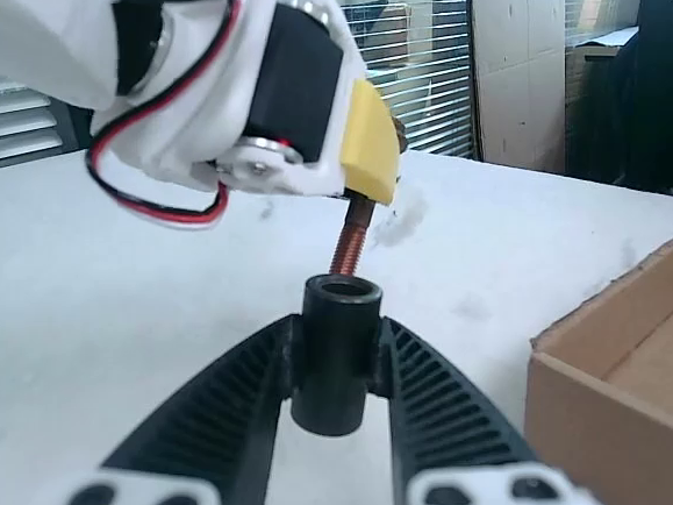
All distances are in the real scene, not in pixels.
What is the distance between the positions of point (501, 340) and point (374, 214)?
0.16 m

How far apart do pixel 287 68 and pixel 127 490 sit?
0.290 feet

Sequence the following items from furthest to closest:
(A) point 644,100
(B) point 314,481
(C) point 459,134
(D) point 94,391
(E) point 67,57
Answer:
1. (C) point 459,134
2. (A) point 644,100
3. (D) point 94,391
4. (B) point 314,481
5. (E) point 67,57

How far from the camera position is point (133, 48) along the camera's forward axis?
4.22 inches

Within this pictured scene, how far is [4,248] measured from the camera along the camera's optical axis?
14.57 inches

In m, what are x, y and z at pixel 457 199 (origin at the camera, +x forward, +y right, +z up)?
(0.398, 0.093, 0.041)

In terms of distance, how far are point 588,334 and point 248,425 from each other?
0.15m

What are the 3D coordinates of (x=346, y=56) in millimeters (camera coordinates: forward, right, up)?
(135, 3, 51)

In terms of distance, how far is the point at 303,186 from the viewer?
0.416 feet

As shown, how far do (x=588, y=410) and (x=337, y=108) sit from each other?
0.367 feet

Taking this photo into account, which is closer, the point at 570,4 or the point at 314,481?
the point at 314,481

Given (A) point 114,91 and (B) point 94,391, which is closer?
(A) point 114,91

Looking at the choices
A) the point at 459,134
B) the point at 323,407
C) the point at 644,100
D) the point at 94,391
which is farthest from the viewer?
the point at 459,134

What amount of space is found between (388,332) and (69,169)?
51.0cm

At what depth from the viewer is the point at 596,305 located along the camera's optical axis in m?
0.19

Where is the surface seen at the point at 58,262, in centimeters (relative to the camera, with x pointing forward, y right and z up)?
(34.5, -17.9, -0.6)

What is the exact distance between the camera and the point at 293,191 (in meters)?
0.13

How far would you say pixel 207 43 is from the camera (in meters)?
0.11

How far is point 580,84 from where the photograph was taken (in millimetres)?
1179

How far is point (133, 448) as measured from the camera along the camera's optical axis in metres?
0.08

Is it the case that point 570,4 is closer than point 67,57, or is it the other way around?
point 67,57

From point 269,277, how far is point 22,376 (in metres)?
0.13

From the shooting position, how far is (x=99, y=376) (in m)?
0.24
